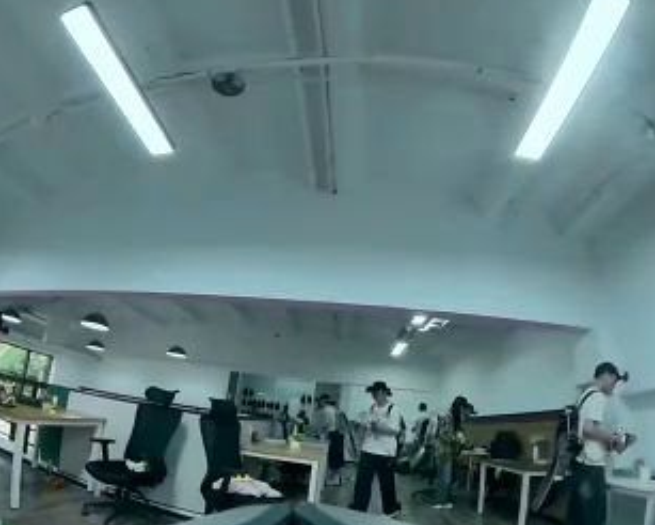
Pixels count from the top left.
Operator: depth from camera for the spot at pixel (457,240)
Robot: 3.23 m
Operator: what's the real distance the spot at pixel (444,231) to the spot at pixel (457,280)
Robot: 0.54 m
Operator: distance from camera to the spot at pixel (105,182)?
Robot: 3.83 m
Operator: From where this photo was taken, how far away is the spot at pixel (340,169)?
Robot: 3.23 m
Operator: Measured from the camera, is the spot at pixel (214,370) farther than the spot at pixel (457,280)? Return a boolean.
Robot: true
